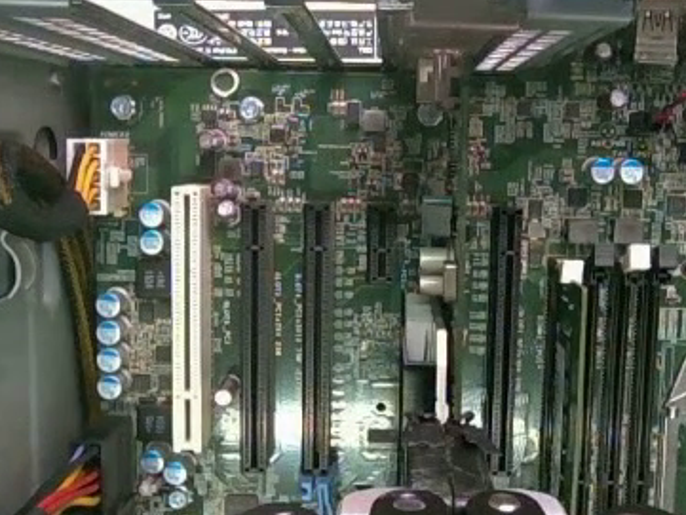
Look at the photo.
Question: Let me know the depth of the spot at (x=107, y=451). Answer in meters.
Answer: 0.244 meters

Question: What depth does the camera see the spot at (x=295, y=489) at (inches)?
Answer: 10.3 inches

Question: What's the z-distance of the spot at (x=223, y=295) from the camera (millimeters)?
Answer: 253 millimeters

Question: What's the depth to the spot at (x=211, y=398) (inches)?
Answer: 10.1 inches

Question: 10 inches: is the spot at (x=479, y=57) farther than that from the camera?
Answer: No

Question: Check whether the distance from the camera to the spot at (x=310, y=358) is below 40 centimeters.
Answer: Yes

